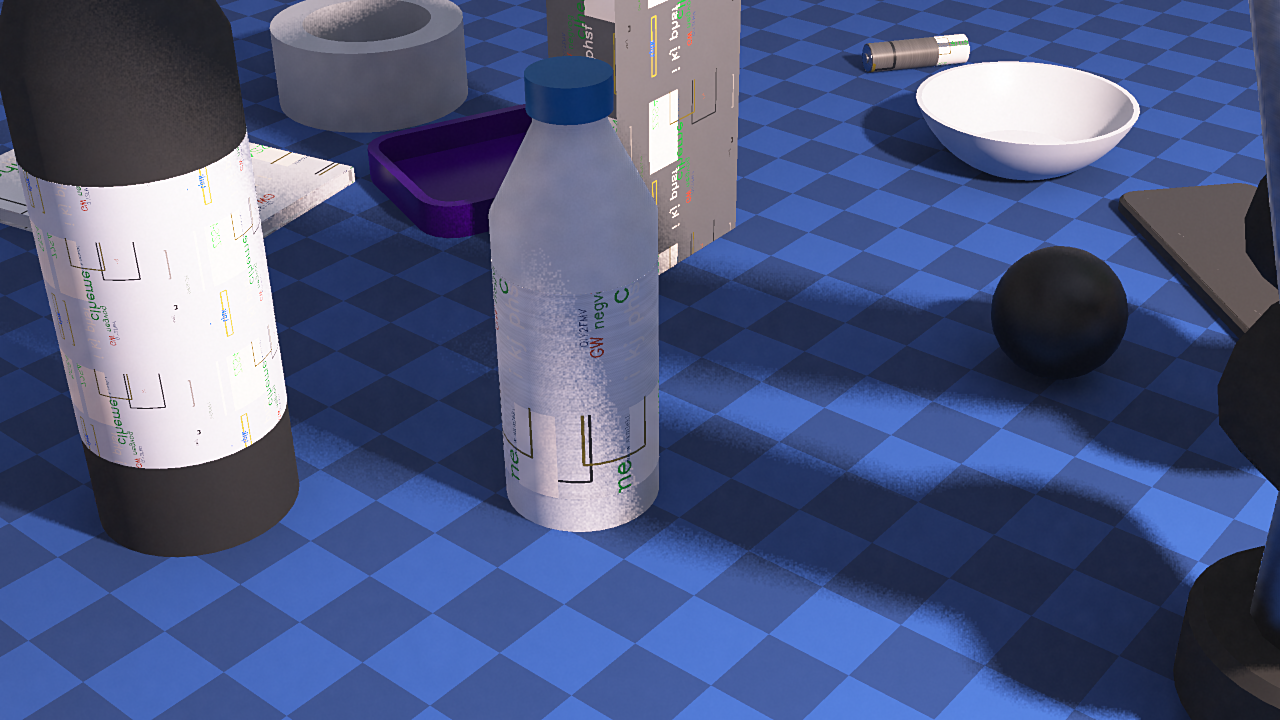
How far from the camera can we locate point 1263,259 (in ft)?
1.912

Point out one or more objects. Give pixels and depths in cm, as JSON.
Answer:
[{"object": "battery", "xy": [915, 53], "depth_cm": 98.9}, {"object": "bottle", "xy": [576, 309], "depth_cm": 54.8}]

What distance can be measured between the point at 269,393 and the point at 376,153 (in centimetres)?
29.9

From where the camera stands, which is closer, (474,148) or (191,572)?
(191,572)

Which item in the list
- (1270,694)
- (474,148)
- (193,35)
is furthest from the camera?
(474,148)

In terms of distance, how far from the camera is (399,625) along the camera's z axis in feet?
1.815

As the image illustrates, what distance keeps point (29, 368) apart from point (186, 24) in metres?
0.260

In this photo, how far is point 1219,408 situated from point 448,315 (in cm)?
36.8

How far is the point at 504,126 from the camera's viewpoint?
2.970 ft

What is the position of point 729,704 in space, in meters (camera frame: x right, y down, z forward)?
(0.029, 0.112, 0.518)

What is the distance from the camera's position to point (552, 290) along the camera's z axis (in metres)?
0.545

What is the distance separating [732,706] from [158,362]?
0.226m

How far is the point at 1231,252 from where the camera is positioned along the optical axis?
0.767m

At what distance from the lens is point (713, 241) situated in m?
0.801

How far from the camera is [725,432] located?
65.4 centimetres

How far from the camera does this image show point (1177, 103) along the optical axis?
3.113 ft

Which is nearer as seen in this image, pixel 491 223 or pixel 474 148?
pixel 491 223

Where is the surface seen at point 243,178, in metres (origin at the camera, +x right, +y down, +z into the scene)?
(-0.135, -0.062, 0.542)
